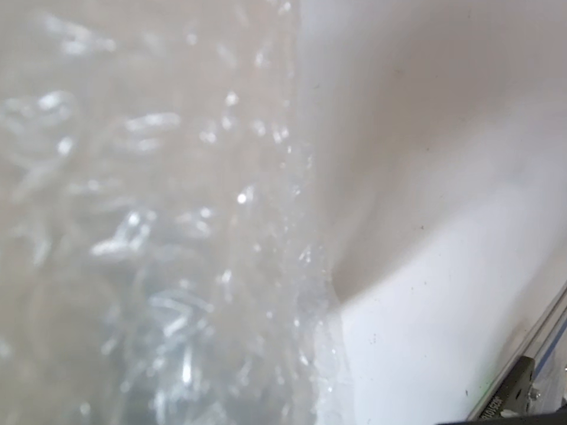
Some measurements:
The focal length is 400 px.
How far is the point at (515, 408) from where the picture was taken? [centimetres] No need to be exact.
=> 40 centimetres.
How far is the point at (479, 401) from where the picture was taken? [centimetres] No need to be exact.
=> 35 centimetres.
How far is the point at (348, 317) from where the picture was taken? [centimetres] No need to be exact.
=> 18 centimetres.
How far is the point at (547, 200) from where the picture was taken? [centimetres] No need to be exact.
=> 40 centimetres.
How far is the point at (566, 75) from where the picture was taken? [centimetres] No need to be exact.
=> 38 centimetres.
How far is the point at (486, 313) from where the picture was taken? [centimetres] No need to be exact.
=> 33 centimetres.
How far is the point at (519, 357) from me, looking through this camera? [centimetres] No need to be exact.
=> 42 centimetres.
